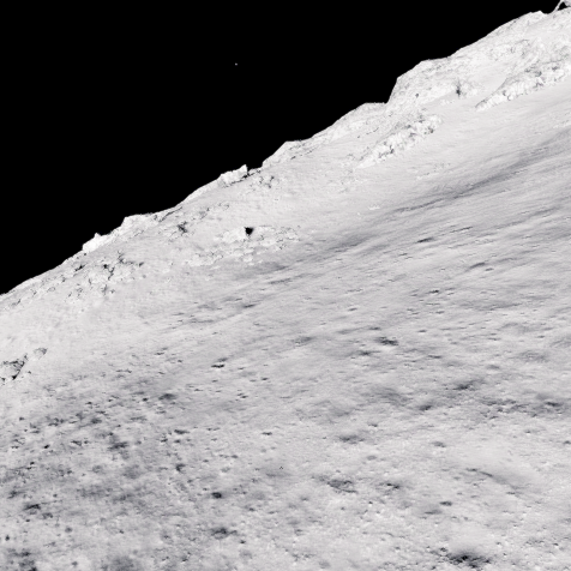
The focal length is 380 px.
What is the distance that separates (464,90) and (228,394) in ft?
168

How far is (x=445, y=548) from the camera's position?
7267 mm

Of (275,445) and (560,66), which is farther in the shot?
(560,66)

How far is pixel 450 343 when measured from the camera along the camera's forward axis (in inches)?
506

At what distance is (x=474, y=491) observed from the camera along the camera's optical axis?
805cm

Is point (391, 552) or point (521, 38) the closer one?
point (391, 552)

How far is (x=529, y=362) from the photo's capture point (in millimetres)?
10719

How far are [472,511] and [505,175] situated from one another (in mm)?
27549

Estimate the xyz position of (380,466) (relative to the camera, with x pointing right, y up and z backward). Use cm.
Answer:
(245, -462, -957)

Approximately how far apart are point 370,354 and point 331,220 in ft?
78.8

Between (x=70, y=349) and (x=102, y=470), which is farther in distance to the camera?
(x=70, y=349)

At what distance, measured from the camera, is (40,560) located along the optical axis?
1091 centimetres

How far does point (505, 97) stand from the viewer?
144 feet

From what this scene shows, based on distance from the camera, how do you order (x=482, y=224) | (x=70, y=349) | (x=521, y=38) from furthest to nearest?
(x=521, y=38), (x=70, y=349), (x=482, y=224)

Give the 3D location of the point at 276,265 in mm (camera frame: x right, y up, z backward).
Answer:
(-648, 1536, -30554)

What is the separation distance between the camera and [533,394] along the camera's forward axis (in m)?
9.71

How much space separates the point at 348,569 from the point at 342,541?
1.95ft

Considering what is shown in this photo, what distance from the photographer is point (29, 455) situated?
57.6 feet

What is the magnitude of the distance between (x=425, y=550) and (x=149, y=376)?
53.7 feet

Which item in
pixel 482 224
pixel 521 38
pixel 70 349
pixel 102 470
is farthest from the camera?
pixel 521 38

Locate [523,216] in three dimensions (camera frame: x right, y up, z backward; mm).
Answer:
(12247, 3527, -19156)

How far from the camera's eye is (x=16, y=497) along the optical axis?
14573mm

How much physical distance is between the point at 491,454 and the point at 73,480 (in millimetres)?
13925
